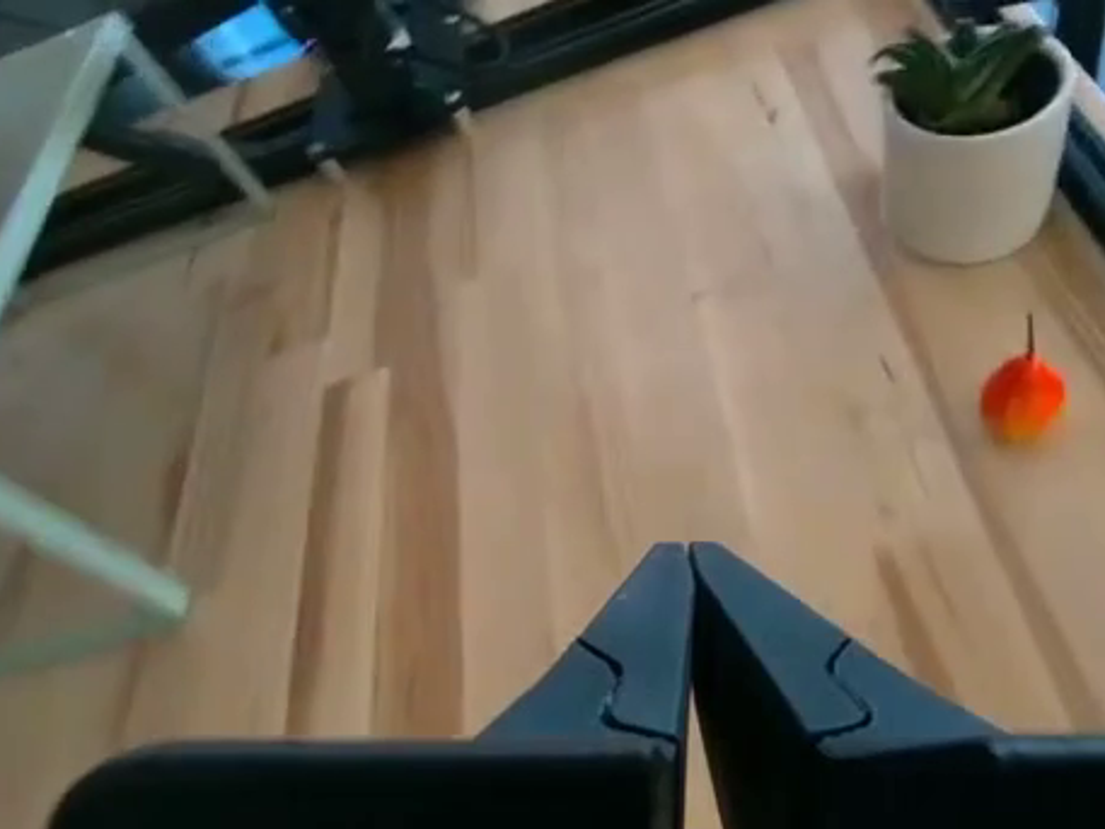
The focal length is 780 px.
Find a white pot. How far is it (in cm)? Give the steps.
Position in the image: (970, 182)
Opposite edges: (886, 149), (1060, 149)
Apparent span = 1060 - 886 = 174 px
True span: about 7.0 cm
Depth = focal length * true span / apparent span = 780 * 7.0 / 174 = 31.4 cm
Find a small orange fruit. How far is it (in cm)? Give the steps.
Position in the image: (1023, 390)
Opposite edges: (998, 367), (1062, 407)
Apparent span = sqrt((1062 - 998)^2 + (407 - 367)^2) = 75 px
True span: about 2.8 cm
Depth = focal length * true span / apparent span = 780 * 2.8 / 75 = 29.1 cm
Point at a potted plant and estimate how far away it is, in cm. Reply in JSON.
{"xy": [980, 83], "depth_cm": 32.4}
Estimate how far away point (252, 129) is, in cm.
61.2
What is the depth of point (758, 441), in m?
0.354
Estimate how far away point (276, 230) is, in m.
0.565
